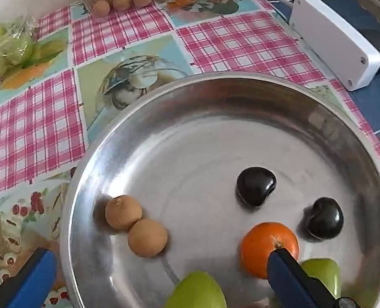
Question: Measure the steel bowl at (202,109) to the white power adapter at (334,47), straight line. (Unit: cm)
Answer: around 16.2 cm

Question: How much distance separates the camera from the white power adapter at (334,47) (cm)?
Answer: around 22.2 cm

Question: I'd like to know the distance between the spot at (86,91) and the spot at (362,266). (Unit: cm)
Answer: around 29.6 cm

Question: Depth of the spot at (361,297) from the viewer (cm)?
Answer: around 12.6 cm

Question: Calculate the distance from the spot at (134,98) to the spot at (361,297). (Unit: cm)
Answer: around 25.4 cm

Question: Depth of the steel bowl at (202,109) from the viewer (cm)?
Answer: around 20.9 cm

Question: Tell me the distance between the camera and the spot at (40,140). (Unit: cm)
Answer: around 22.8 cm

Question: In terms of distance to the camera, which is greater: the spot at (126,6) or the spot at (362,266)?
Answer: the spot at (126,6)

